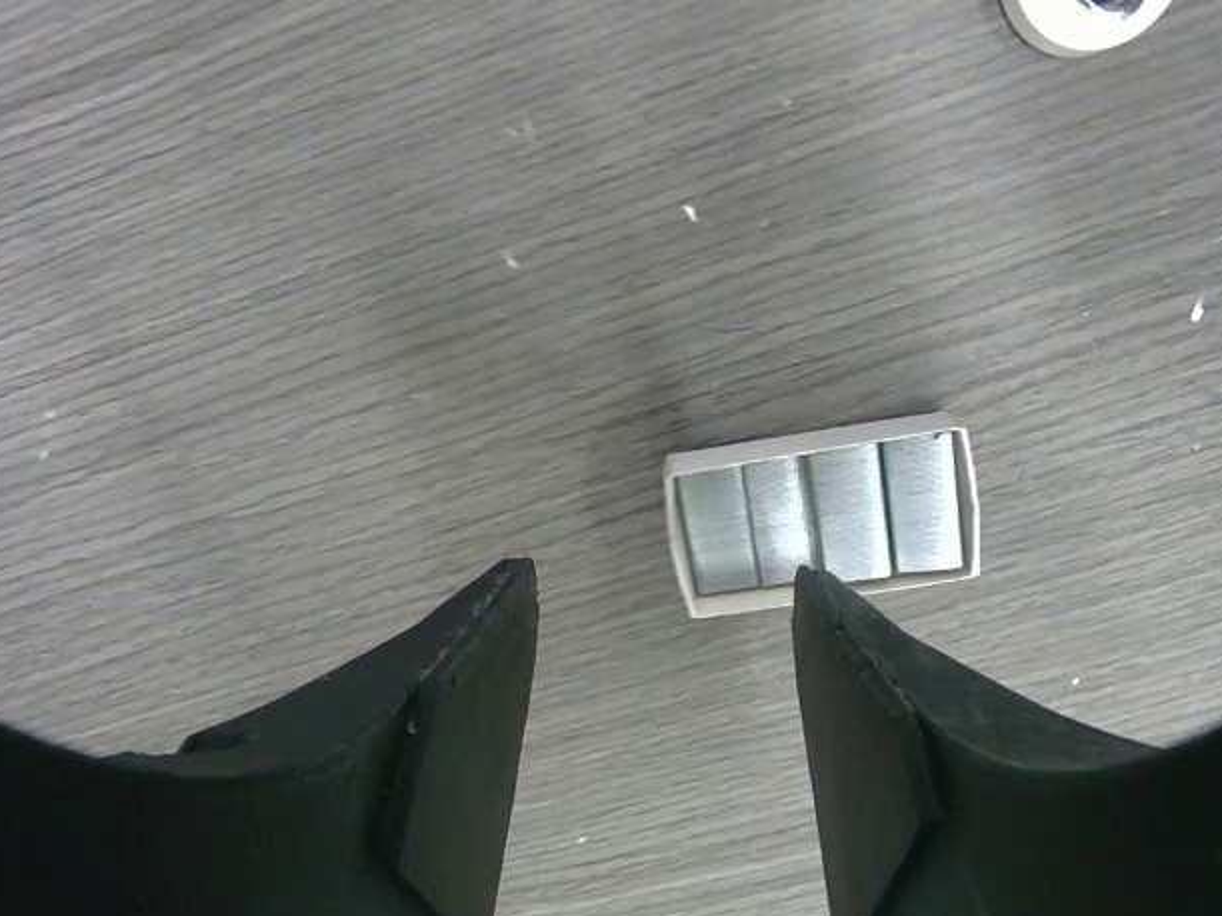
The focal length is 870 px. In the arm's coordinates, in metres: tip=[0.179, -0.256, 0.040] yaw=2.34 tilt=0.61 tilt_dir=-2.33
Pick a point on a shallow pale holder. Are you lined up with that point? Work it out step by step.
Shallow pale holder: at (709, 605)
Going straight down, the gripper lands at: (661, 552)
Gap right in the image ≈ 0.009 m
Gap up in the image ≈ -0.010 m
Image right, in the arm's axes = (cos(yaw), sin(yaw)) = (cos(2.34), sin(2.34)) = (-0.696, 0.718)
Image up, in the arm's axes = (-sin(yaw), cos(yaw)) = (-0.718, -0.696)
Move = gap right × image right + gap up × image up = 0.009 × (-0.696, 0.718) + (-0.010) × (-0.718, -0.696) = (0.001, 0.013) m
Target = tip + move = (0.179, -0.256) + (0.001, 0.013) = (0.180, -0.243) m
Length of the move = √(0.001² + 0.013²) = 0.013 m
Lined up (within 0.02 m)? 0.013 < 0.02, so yes
